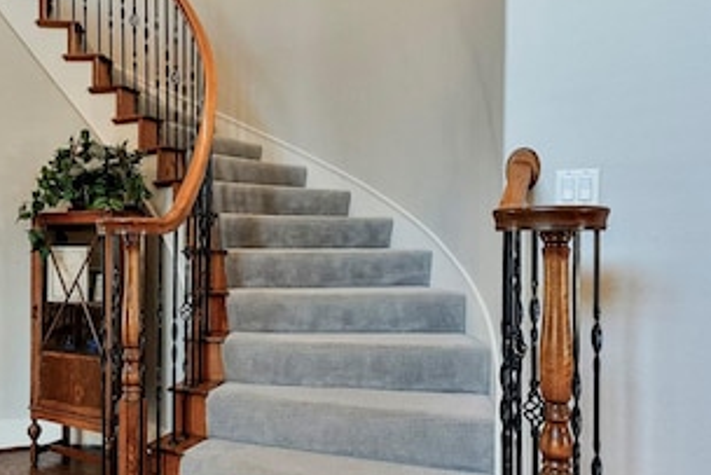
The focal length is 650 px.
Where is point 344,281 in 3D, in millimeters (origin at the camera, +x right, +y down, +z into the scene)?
(-74, 223, 3258)

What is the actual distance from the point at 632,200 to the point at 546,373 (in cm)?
61

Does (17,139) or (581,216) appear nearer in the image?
(581,216)

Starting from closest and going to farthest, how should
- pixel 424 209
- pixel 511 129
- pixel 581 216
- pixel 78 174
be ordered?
pixel 581 216, pixel 511 129, pixel 78 174, pixel 424 209

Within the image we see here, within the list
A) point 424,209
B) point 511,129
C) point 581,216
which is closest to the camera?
point 581,216

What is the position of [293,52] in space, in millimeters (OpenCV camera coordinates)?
(-413, -1145, 4099)

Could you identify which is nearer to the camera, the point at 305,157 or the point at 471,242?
the point at 471,242

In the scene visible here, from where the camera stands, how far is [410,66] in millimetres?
3667

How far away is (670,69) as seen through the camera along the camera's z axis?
1916 millimetres

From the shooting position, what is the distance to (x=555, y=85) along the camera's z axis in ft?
6.66

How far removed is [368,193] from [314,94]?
73cm

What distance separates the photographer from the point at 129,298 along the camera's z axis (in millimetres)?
2120

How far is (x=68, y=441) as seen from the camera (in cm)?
307

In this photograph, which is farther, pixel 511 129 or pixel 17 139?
pixel 17 139

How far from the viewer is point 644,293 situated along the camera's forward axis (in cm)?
192

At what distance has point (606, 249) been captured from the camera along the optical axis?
6.43 feet

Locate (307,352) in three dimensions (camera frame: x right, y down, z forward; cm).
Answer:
(-20, 44, 251)

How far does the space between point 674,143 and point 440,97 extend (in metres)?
1.73

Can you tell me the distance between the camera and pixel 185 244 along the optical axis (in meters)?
2.71

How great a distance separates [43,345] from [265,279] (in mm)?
1161

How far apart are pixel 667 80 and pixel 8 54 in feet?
9.81

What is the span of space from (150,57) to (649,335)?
11.5 feet

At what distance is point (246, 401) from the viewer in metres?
2.34
